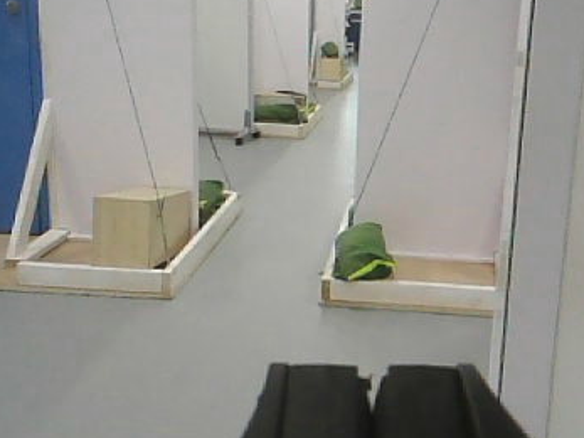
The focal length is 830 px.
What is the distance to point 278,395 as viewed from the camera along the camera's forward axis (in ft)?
0.342

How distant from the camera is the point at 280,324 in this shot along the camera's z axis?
2.633 meters

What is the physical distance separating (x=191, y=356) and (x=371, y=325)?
0.573 m

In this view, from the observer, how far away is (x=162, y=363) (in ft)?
7.824

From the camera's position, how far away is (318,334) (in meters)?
2.562

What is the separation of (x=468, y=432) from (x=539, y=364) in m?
0.438

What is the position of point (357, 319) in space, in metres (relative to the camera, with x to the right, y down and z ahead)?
(0.213, 0.323, 2.674)

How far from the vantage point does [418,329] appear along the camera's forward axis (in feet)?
8.542

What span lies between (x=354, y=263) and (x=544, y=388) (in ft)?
7.549

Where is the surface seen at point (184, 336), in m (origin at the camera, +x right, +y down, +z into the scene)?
(-0.320, 0.352, 2.558)

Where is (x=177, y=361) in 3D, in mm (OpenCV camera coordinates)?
(-318, 400, 2394)

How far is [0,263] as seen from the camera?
10.479 feet

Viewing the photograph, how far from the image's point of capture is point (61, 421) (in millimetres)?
2085

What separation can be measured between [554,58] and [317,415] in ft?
1.403

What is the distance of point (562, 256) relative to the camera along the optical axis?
1.615ft

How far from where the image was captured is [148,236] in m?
2.945
